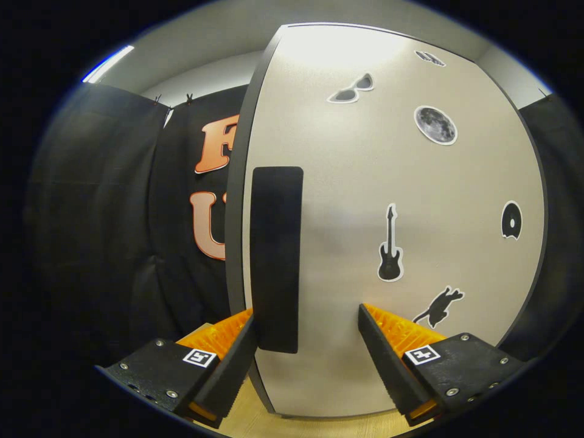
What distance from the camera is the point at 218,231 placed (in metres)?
0.728

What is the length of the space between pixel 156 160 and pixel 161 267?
619mm

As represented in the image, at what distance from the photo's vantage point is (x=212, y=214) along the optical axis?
737mm

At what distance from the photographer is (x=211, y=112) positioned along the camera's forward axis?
2.558 feet

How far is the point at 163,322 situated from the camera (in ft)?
2.359

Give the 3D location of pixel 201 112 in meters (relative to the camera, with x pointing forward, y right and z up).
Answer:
(0.799, -0.476, 0.623)

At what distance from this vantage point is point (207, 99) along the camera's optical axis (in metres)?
0.802

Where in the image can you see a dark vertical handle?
[277,259]

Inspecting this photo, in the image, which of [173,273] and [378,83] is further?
[173,273]

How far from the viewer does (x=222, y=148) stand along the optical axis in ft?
2.426

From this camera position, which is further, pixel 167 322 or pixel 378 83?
pixel 167 322

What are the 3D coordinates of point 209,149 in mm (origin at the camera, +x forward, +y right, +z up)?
(758, -357, 339)

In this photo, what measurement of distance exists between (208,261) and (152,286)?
377mm

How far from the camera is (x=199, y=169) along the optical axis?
764mm

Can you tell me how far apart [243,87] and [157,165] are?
2.010ft

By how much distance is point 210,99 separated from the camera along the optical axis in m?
0.795

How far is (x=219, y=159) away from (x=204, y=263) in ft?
1.585
